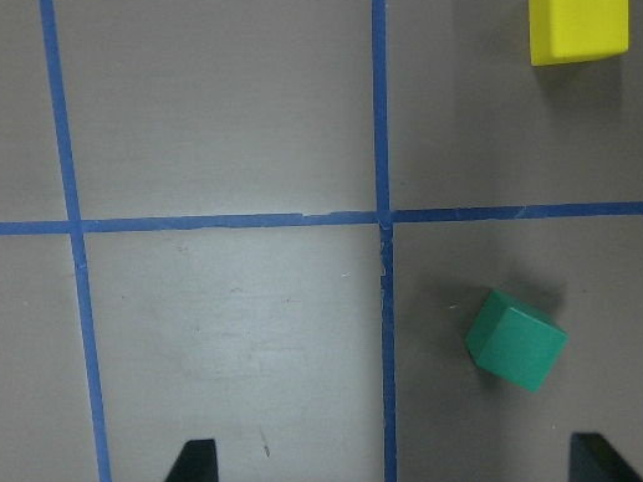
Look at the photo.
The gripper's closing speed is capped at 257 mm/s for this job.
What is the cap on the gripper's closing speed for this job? The gripper's closing speed is capped at 257 mm/s.
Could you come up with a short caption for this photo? Two colourful blocks on a grey surface marked with a blue grid.
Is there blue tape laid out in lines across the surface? Yes, blue lines that look like tape cross the grey surface.
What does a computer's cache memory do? It keeps frequently used data close to the processor so it can be fetched more quickly.
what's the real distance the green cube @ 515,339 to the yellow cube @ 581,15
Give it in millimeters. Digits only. 219
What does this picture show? It shows a grey surface divided by blue lines, with a green block at the lower right, a yellow block at the top right, and dark gripper tips at the bottom edge.
